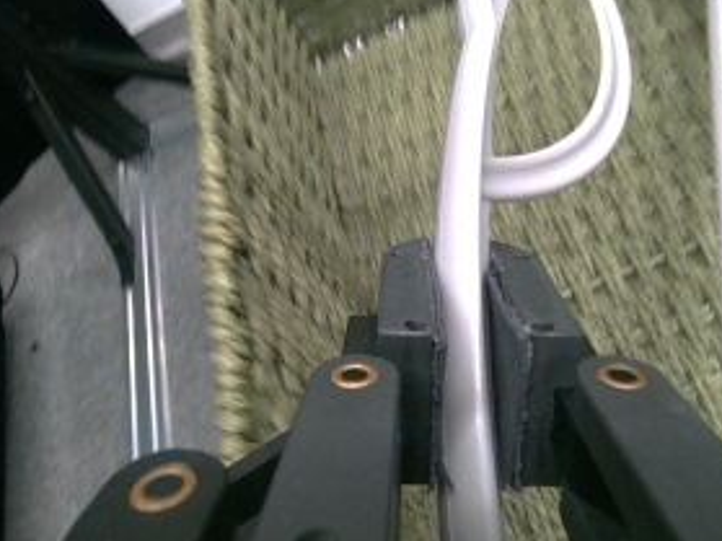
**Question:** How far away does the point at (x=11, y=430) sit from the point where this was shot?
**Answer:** The depth is 109.4 centimetres.

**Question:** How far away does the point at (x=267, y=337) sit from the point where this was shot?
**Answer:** The depth is 13.0 centimetres.

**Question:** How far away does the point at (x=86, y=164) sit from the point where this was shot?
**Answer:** The depth is 109.6 centimetres.

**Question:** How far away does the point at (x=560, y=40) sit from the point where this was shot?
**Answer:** The depth is 25.5 centimetres.

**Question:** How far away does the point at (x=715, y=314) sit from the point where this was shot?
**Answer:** The depth is 18.9 centimetres.

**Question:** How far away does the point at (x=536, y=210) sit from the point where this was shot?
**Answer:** The depth is 22.8 centimetres.

